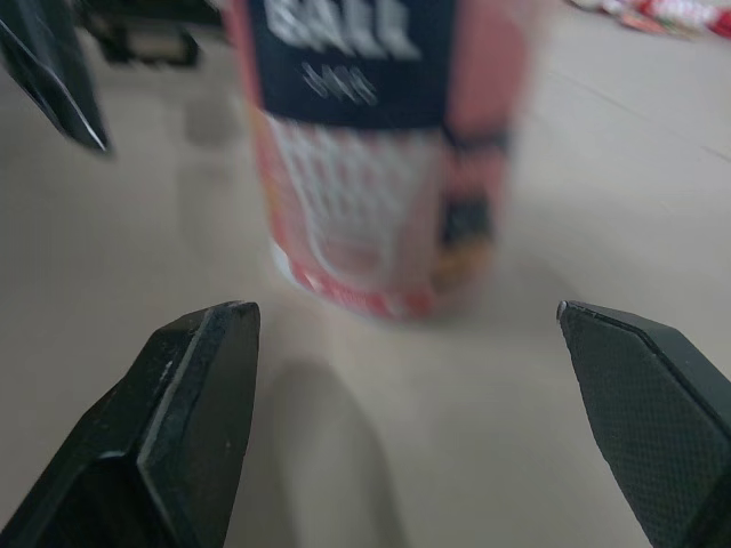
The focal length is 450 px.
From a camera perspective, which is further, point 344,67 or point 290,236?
point 290,236

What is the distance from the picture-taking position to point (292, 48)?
80 mm

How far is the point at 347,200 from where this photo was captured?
0.323ft

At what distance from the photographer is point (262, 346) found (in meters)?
0.111

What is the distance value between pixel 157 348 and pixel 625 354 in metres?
0.077

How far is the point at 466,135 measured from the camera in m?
0.090

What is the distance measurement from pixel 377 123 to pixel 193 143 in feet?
0.398

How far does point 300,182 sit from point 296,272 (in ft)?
0.109

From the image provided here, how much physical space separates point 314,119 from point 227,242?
0.063 m

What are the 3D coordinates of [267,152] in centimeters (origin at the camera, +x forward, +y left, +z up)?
(10.0, 2.2, 2.7)

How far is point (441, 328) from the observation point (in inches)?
4.50

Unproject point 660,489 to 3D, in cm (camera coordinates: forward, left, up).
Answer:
(6.8, -4.5, -3.3)

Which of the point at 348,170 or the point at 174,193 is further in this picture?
the point at 174,193

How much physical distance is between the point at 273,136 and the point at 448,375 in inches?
2.61

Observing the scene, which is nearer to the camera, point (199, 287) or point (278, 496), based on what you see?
point (278, 496)

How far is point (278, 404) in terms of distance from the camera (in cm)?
10.0

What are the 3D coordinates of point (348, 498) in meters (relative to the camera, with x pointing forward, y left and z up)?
(0.086, 0.003, -0.043)

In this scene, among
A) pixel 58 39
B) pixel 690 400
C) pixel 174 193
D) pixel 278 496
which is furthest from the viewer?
pixel 174 193

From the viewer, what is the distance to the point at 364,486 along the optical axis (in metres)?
0.088

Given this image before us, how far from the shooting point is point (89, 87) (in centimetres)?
11.5

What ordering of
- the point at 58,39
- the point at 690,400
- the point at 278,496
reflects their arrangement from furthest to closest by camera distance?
the point at 58,39 → the point at 278,496 → the point at 690,400

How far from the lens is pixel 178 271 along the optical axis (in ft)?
0.419

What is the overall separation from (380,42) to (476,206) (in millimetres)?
45
